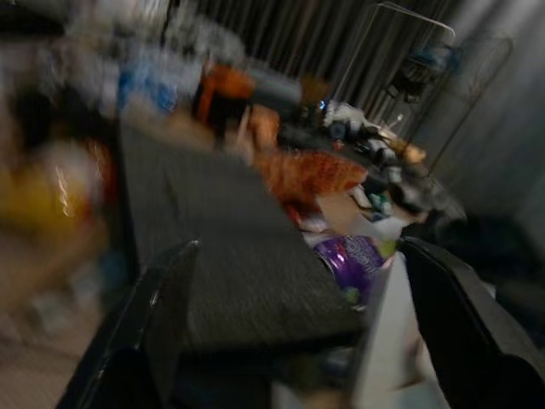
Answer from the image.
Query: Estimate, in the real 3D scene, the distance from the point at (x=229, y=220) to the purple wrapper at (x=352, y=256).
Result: Straight line: 0.102 m.
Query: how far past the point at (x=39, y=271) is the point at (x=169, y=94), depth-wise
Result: The gap is 0.317 m.
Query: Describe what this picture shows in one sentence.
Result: A blurry, dim view between two black gripper fingers shows a dark tabletop with a shiny purple package and a jumble of orange, white and dark items in front of a ridged grey backdrop.
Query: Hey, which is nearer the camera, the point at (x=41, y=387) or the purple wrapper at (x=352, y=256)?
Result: The point at (x=41, y=387), it seems.
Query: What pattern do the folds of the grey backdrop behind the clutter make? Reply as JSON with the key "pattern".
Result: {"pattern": "vertical stripes"}
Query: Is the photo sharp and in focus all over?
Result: No, much of it is blurred.
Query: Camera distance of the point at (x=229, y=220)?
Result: 0.247 m.
